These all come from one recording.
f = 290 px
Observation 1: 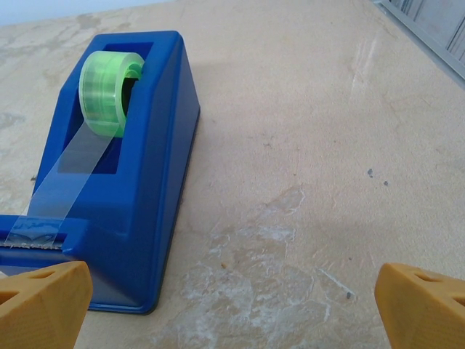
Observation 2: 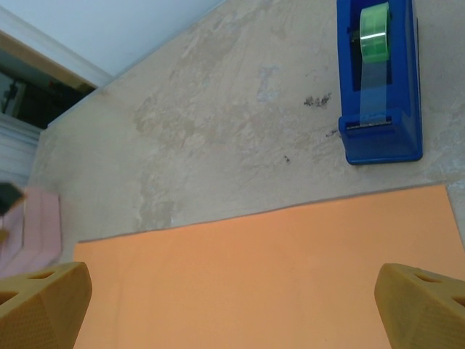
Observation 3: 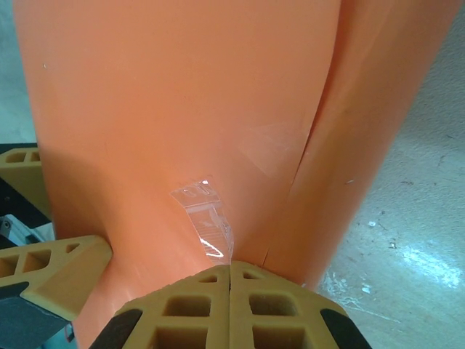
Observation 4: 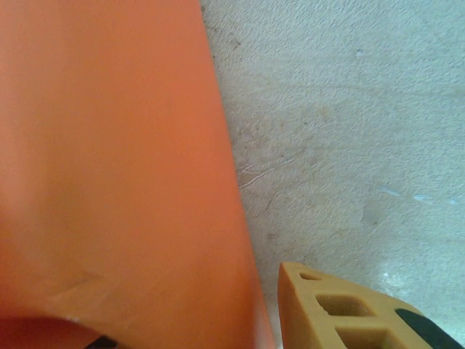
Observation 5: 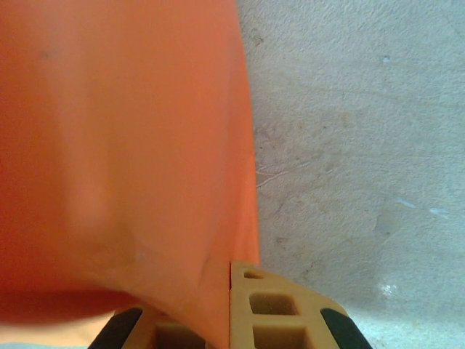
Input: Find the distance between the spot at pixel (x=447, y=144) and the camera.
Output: 8.3 cm
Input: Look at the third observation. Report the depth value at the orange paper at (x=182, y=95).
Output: 9.2 cm
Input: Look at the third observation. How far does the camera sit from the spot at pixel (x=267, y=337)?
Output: 6.0 cm
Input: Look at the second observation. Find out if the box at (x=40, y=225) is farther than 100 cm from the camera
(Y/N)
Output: N
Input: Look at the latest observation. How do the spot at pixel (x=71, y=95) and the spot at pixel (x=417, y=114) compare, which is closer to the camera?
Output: The spot at pixel (x=417, y=114)
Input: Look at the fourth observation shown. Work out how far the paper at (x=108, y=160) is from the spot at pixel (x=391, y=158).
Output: 9.2 cm
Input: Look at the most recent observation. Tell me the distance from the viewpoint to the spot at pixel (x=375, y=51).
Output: 8.4 cm
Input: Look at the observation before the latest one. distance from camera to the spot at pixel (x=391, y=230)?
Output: 9.2 cm
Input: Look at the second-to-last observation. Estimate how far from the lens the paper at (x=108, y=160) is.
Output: 9.8 cm
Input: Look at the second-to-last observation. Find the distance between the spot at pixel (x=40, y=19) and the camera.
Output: 9.7 cm
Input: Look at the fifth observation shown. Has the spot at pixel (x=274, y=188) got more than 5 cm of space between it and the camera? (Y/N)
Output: Y
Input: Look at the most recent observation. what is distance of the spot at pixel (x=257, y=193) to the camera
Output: 10.0 cm
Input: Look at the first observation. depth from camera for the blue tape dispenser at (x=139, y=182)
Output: 12.9 cm
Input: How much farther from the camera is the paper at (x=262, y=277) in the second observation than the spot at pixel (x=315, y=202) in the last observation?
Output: 20.1 cm
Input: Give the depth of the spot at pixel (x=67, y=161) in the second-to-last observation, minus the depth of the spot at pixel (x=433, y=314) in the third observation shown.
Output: -2.8 cm
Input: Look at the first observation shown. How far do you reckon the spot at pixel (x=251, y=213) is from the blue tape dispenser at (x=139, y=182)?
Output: 7.2 cm
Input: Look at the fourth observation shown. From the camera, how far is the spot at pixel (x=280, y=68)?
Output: 9.3 cm
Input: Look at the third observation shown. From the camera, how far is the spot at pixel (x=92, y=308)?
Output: 16.3 cm
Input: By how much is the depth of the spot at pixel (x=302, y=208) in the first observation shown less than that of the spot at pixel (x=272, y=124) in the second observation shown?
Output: 17.7 cm
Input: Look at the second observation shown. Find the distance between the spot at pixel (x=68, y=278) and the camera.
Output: 8.4 cm
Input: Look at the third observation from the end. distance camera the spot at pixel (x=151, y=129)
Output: 10.3 cm
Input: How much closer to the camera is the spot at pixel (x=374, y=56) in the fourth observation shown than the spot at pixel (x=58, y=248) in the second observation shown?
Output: 47.1 cm
